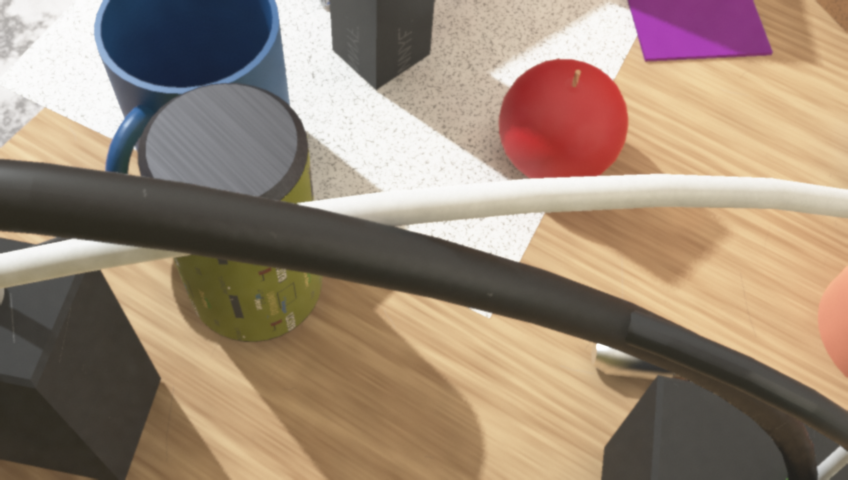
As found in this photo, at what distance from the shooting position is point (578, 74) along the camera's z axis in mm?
444

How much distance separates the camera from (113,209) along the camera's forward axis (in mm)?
114

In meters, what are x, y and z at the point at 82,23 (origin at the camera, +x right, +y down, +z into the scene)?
(-0.202, -0.128, 0.538)

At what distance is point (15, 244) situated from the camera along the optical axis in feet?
1.060

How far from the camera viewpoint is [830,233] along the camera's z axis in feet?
1.611

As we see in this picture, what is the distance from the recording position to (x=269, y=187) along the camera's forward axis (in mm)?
344

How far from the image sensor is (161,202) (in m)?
0.115

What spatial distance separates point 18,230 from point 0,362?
0.212 metres

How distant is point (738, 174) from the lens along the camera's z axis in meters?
0.507

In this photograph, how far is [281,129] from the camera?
358 millimetres

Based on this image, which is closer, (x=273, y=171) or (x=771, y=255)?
(x=273, y=171)

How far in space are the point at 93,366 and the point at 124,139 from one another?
4.14 inches

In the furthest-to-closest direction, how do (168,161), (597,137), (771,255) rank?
(771,255), (597,137), (168,161)

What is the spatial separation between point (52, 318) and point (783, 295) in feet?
1.152

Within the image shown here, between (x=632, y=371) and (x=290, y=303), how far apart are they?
0.164 meters

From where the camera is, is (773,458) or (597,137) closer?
(773,458)

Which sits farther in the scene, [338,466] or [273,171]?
[338,466]

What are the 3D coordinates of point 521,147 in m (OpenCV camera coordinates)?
(0.049, -0.047, 0.461)

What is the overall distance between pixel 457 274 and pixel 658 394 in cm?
22.7

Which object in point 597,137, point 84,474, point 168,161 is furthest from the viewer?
point 597,137

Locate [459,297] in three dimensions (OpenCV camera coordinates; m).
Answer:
(0.005, 0.009, 0.137)

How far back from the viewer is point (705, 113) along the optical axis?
0.528m

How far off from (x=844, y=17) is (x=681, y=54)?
0.357 ft
